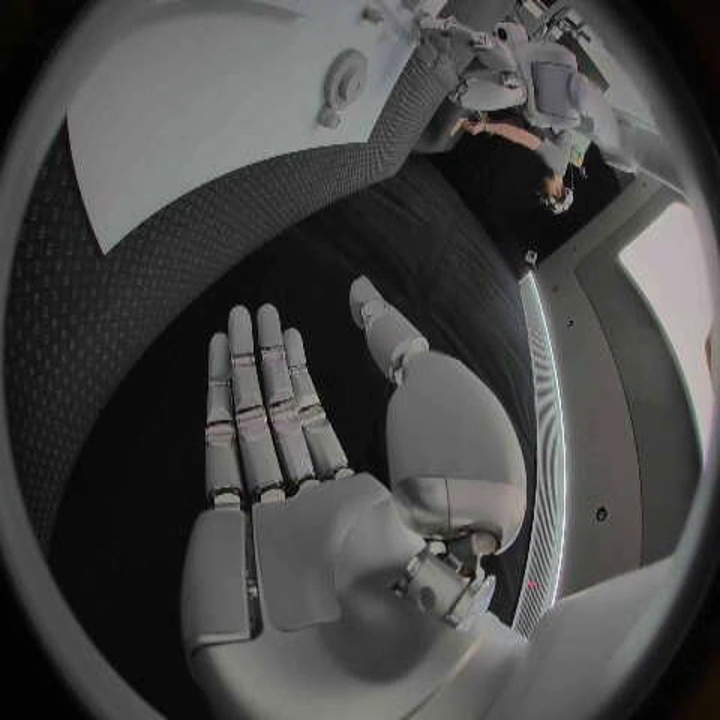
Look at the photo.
Q1. Given the spot at (198, 279) and the spot at (318, 150), return the one closer to the camera.
1) the spot at (198, 279)
2) the spot at (318, 150)
A1. 1

Q2. Compute the depth of the spot at (264, 188) in camera coordinates.
1) 70 cm
2) 36 cm
3) 134 cm
4) 19 cm
A2. 4

Q3. Answer this for the image: the spot at (257, 191) closer to the camera than the spot at (233, 177)?
1) No
2) Yes
A3. 1

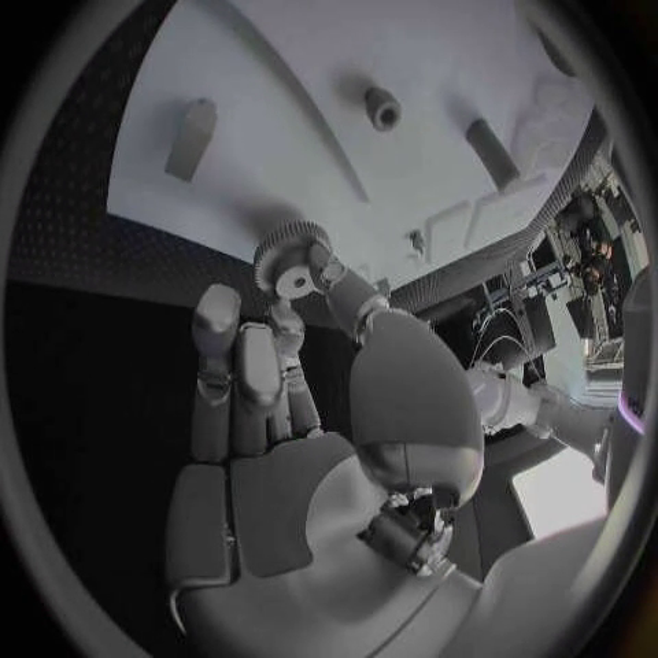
Q4. Given the spot at (281, 150) and the spot at (211, 215), return the one closer to the camera.
1) the spot at (211, 215)
2) the spot at (281, 150)
A4. 2

Q5. Compute the depth of the spot at (379, 240) in camera coordinates.
1) 9 cm
2) 2 cm
3) 4 cm
4) 19 cm
A5. 4

Q6. Answer this for the image: the spot at (380, 207) closer to the camera than the spot at (317, 135)?
1) Yes
2) No
A6. 2

